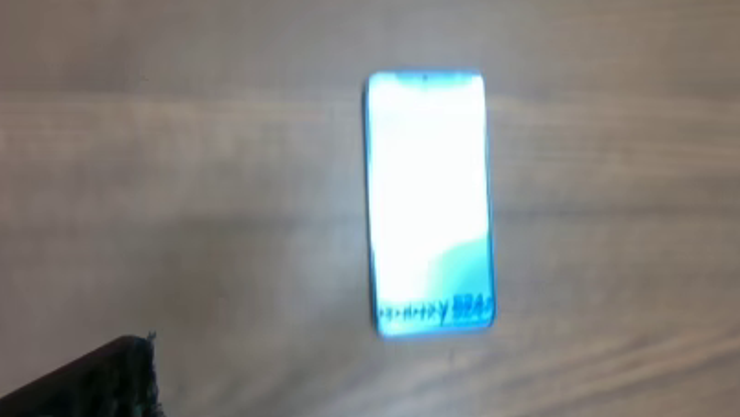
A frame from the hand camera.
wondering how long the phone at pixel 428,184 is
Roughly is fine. 16 cm
